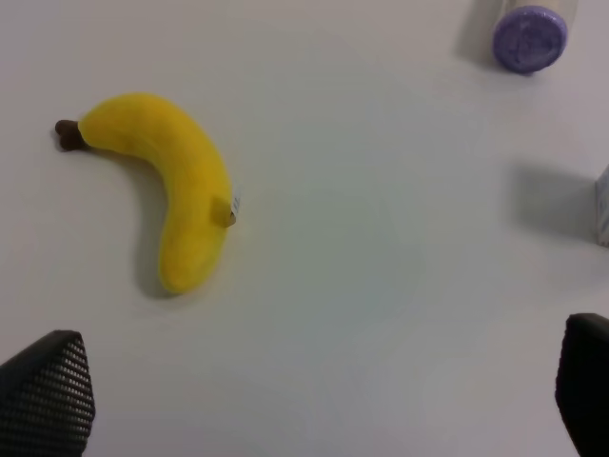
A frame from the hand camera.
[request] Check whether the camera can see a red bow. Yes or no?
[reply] no
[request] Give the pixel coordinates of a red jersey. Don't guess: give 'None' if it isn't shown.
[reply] None
[request] Depth reading at point (83, 260)? Use metres.
[reply] 0.351 m from the camera.
[request] At which pixel can you see the banana, and how far away, in metres? Don't guess: give 'None' if it isn't shown.
[reply] (177, 187), 0.342 m
